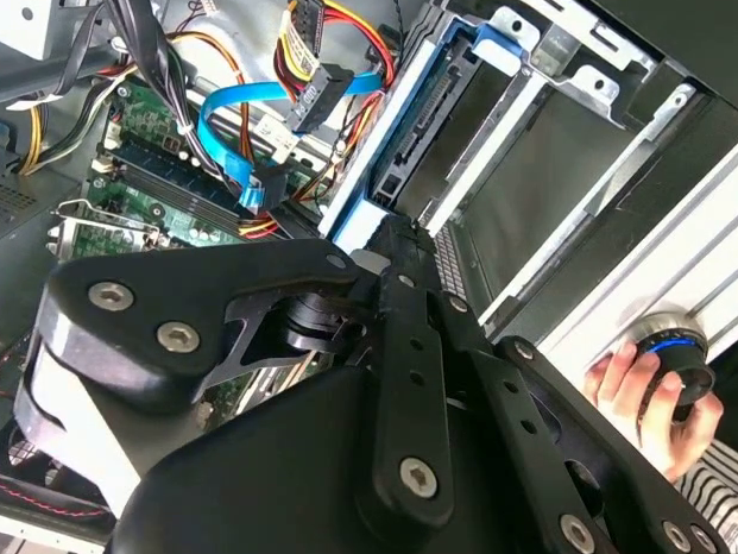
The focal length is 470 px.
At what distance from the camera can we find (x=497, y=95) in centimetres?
17.0

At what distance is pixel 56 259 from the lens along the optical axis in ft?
1.18

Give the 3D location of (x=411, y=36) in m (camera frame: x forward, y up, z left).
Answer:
(0.242, 0.124, -0.022)

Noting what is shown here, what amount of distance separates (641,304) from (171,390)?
425 millimetres

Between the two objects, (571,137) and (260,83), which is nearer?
(260,83)

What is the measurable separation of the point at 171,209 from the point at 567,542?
0.34 meters

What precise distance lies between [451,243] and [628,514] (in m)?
0.24

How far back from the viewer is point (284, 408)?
0.07 m

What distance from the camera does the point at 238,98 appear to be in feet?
0.67

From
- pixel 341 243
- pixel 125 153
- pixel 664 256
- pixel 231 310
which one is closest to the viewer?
pixel 231 310

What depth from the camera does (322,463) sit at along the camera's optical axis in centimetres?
6.6

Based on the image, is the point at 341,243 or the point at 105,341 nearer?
the point at 105,341

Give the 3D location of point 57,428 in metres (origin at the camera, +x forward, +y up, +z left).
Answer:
(0.070, -0.023, 0.047)

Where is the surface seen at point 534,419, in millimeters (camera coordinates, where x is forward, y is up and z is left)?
(87, -26, -30)

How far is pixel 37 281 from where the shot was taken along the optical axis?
35.1cm

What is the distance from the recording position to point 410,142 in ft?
0.59

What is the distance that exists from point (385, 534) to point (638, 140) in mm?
159

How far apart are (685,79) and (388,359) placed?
143 millimetres

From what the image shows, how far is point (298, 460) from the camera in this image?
0.214ft

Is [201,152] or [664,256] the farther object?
[664,256]

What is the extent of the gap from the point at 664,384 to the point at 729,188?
0.509ft

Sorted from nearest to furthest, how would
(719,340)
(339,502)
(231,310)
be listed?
(339,502) < (231,310) < (719,340)

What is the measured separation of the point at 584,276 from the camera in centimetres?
18.4
